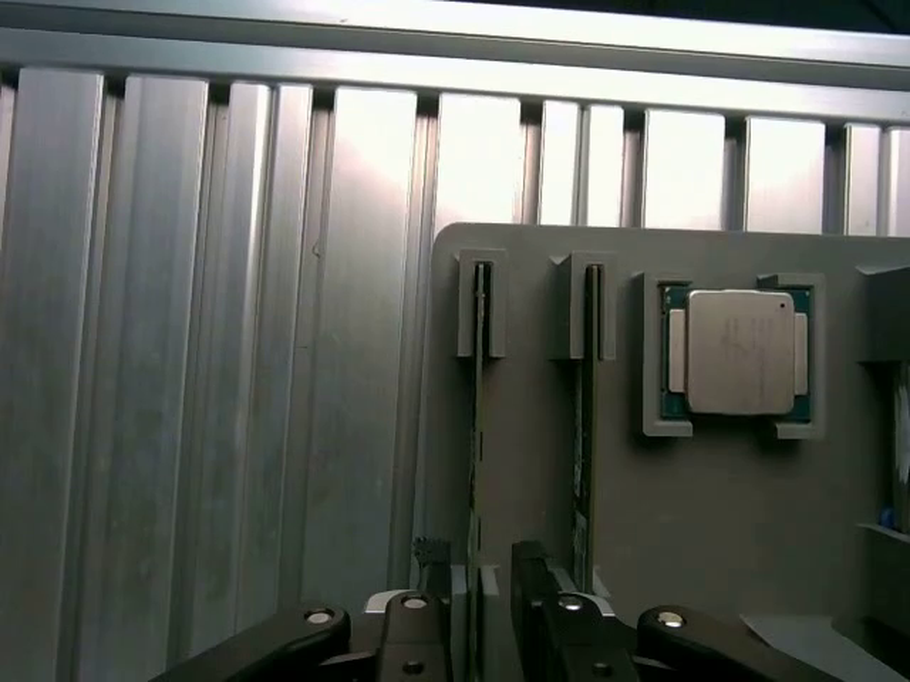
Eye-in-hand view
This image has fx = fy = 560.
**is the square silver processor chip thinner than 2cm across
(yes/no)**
No.

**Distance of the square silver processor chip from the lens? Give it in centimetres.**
The depth of the square silver processor chip is 19.0cm.

